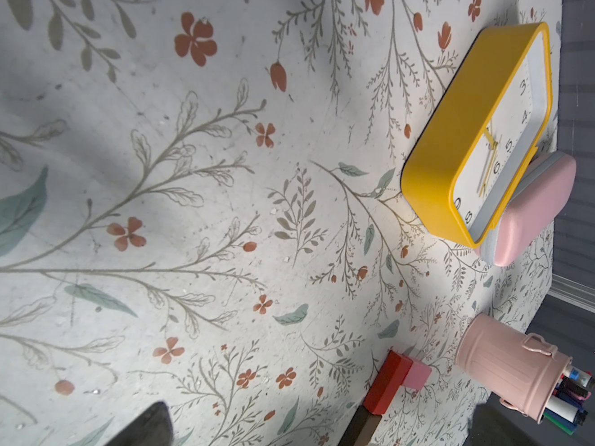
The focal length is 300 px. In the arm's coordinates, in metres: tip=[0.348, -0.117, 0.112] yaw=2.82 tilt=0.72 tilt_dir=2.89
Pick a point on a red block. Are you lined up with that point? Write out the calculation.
Red block: pixel (387, 381)
Going straight down, the gripper lands at: (206, 292)
Gap right in the image ~ 0.151 m
Gap up in the image ~ -0.153 m
Image right, in the arm's axes = (cos(yaw), sin(yaw)) = (cos(2.82), sin(2.82)) = (-0.949, 0.316)
Image up, in the arm's axes = (-sin(yaw), cos(yaw)) = (-0.316, -0.949)
Move = gap right * image right + gap up * image up = 0.151 * (-0.949, 0.316) + (-0.153) * (-0.316, -0.949) = (-0.095, 0.193) m
New position = tip + move = (0.348, -0.117) + (-0.095, 0.193) = (0.253, 0.076) m
Distance to move = sqrt((-0.095)**2 + 0.193**2) = 0.215 m
Lined up (within 0.02 m)? 0.215 >= 0.02, so no
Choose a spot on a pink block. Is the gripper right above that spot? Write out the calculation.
Pink block: pixel (419, 373)
Going straight down, the gripper lands at: (206, 292)
Gap right in the image ~ 0.203 m
Gap up in the image ~ -0.174 m
Image right, in the arm's axes = (cos(yaw), sin(yaw)) = (cos(2.82), sin(2.82)) = (-0.949, 0.316)
Image up, in the arm's axes = (-sin(yaw), cos(yaw)) = (-0.316, -0.949)
Move = gap right * image right + gap up * image up = 0.203 * (-0.949, 0.316) + (-0.174) * (-0.316, -0.949) = (-0.138, 0.229) m
New position = tip + move = (0.348, -0.117) + (-0.138, 0.229) = (0.210, 0.112) m
Distance to move = sqrt((-0.138)**2 + 0.229**2) = 0.267 m
Lined up (within 0.02 m)? 0.267 >= 0.02, so no
